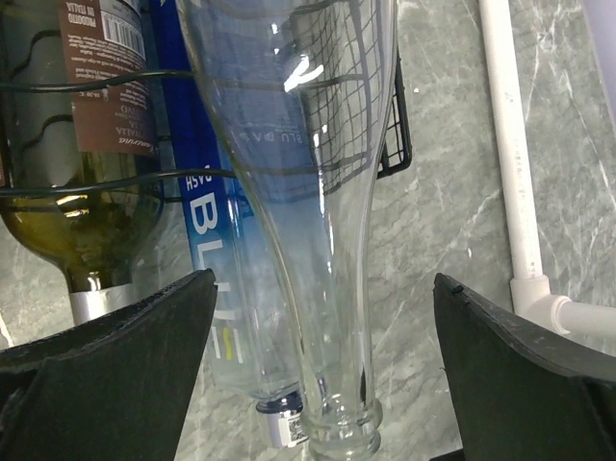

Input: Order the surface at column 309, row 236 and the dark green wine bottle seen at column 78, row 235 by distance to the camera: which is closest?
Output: The surface at column 309, row 236.
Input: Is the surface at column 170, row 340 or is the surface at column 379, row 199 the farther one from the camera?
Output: The surface at column 379, row 199.
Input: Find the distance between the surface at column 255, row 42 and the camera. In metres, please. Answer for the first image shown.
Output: 0.140 meters.
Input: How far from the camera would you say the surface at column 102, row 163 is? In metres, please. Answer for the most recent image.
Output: 0.201 meters.
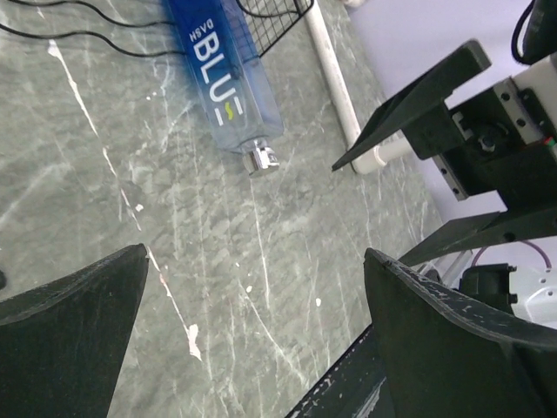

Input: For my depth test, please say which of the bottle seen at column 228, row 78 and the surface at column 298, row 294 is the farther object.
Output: The surface at column 298, row 294.
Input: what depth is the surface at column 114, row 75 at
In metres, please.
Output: 0.370 meters.
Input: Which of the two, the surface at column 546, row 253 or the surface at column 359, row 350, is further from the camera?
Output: The surface at column 546, row 253.
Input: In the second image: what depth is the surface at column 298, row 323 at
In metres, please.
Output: 0.436 meters.
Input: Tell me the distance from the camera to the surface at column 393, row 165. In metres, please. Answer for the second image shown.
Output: 0.704 meters.
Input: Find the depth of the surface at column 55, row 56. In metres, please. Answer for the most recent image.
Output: 0.336 meters.
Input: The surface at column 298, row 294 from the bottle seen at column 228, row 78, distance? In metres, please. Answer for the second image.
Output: 0.254 meters.
